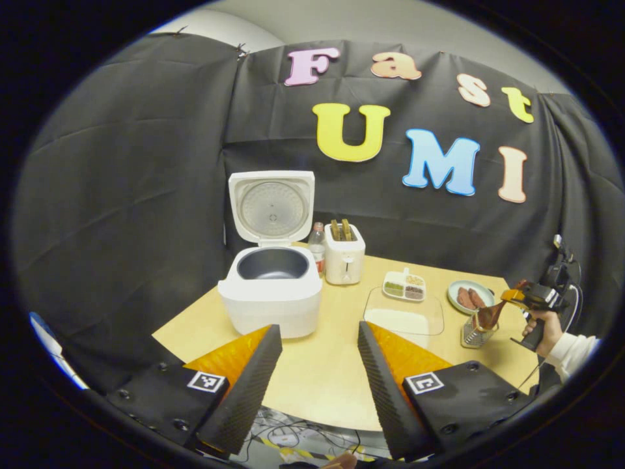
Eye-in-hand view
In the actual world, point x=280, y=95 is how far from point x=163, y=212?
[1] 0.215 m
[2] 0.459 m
[2] 0.459 m
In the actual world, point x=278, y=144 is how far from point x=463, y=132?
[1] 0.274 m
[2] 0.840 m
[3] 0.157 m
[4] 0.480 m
[4] 0.480 m
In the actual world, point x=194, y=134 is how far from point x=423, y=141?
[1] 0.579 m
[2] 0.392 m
[1] 0.579 m
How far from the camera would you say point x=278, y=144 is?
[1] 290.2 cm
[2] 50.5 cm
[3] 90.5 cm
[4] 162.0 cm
[2] 50.5 cm
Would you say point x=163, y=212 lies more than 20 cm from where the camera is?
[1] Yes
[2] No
[1] Yes
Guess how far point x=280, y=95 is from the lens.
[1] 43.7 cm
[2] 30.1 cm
[1] 43.7 cm
